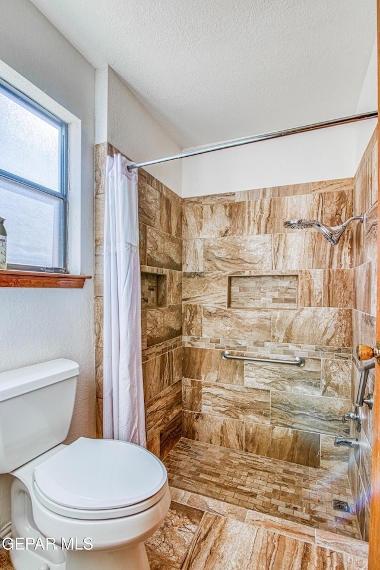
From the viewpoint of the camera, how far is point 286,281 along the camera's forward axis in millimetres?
2197

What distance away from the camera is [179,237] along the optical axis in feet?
7.81

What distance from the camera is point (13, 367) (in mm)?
1219

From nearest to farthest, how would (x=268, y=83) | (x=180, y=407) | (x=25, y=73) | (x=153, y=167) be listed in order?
(x=25, y=73), (x=268, y=83), (x=153, y=167), (x=180, y=407)

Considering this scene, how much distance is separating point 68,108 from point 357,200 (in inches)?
69.6

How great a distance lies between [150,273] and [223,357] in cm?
88

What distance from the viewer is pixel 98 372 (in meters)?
1.63

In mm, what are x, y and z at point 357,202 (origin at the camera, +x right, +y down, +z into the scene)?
(1063, -525, 1838)

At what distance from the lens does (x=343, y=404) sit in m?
1.97

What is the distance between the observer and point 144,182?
1.91m

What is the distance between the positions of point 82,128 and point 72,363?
122 centimetres

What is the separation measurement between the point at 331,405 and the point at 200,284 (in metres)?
1.27

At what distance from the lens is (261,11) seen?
4.17ft

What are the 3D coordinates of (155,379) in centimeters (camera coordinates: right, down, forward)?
(-24, 65, 201)

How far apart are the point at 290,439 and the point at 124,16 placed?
2.64 metres

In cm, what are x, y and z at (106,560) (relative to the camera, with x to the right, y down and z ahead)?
(-29, 95, 100)

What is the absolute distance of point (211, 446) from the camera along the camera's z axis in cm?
229

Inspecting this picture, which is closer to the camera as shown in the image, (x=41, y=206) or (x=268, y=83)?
(x=41, y=206)

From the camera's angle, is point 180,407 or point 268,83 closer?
point 268,83

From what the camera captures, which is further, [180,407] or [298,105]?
[180,407]

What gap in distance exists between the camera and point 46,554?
1.13 metres

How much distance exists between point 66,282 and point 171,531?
1354 mm

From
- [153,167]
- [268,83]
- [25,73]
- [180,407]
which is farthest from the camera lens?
[180,407]
